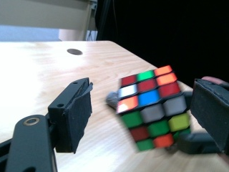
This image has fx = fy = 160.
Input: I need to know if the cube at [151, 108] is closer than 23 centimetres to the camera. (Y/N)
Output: Y
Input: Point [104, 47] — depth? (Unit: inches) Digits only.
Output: 24.5
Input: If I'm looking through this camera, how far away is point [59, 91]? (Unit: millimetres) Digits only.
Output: 327
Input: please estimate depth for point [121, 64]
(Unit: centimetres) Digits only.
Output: 52.7
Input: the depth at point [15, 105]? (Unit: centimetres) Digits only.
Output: 27.0
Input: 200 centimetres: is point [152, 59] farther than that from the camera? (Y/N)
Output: N
